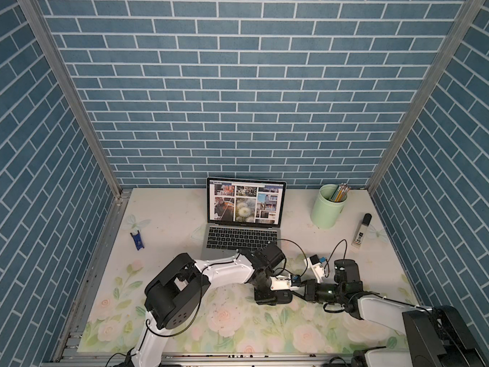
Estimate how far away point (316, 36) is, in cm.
78.5
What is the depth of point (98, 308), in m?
0.889
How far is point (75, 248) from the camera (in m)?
0.941
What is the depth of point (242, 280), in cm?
66.1
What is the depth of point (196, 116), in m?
0.982
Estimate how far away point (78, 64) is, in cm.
84.1
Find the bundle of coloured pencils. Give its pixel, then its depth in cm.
(340, 194), 100.6 cm
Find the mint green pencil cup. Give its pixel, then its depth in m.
(325, 215), 1.072 m
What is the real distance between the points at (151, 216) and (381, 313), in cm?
89.8
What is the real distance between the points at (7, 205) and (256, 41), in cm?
81.2
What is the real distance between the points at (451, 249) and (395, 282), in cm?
22.1
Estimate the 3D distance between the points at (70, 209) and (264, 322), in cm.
76.1
